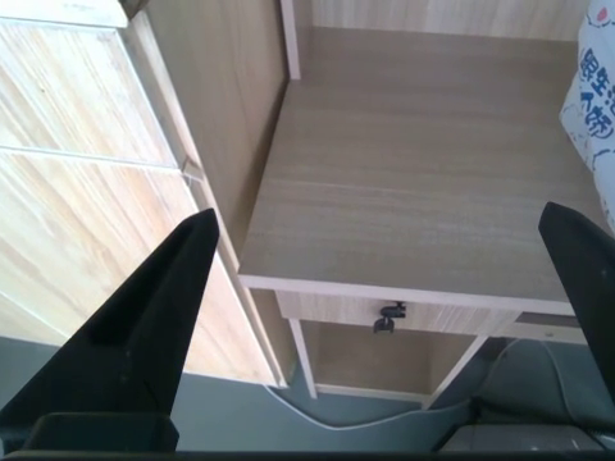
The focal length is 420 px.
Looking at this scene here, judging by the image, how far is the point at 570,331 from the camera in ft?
1.634

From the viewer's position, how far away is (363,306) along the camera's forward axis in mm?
493

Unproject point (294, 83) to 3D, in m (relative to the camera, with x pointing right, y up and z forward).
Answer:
(-0.019, 0.211, 0.615)

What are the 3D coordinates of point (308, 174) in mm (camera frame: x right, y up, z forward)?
(1, 67, 515)

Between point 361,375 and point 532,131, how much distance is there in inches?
25.43

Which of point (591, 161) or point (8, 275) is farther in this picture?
point (8, 275)

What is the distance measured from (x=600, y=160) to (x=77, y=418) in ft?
1.671

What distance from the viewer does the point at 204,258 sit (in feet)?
0.406

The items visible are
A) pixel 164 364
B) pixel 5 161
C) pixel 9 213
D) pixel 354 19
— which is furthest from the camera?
pixel 354 19

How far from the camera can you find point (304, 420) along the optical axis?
101.9 centimetres

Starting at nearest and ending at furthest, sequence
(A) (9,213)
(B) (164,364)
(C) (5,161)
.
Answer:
1. (B) (164,364)
2. (C) (5,161)
3. (A) (9,213)

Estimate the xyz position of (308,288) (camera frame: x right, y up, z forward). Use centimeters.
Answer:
(0.1, -6.1, 44.1)

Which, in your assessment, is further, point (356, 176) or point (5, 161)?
point (356, 176)

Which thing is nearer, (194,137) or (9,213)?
(194,137)

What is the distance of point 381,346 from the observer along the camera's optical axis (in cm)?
98.6

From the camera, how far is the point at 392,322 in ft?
1.591

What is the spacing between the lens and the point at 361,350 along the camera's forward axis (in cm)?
98.3

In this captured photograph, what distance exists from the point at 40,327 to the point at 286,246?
823mm

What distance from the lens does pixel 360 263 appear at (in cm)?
44.0

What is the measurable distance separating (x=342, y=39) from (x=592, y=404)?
1030 mm

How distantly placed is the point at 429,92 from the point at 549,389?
84.7 centimetres

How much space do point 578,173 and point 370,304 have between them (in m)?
0.308

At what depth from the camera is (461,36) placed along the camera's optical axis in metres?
0.676
